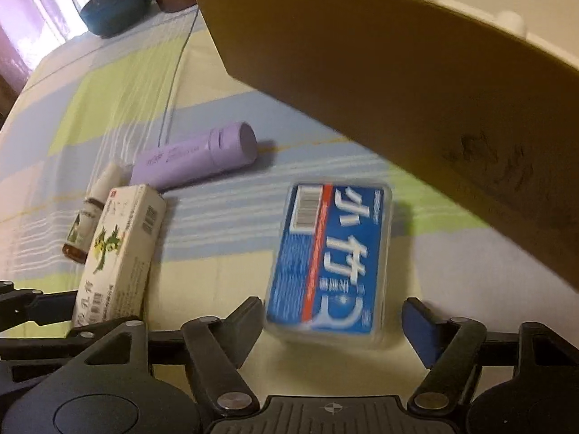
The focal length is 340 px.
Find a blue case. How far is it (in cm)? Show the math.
Position in the image: (327, 286)
Opposite edges: (278, 255), (385, 265)
Size in the image = √((385 - 278)² + (265 - 255)²) = 107 px
Actual size ≈ 4.9 cm
Depth = focal length · actual size / size in the image = 340 · 4.9 / 107 = 15.6 cm
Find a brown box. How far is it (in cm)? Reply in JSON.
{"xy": [554, 120], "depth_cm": 9.8}
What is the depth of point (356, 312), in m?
0.139
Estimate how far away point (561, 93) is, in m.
0.088
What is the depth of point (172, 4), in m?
0.364
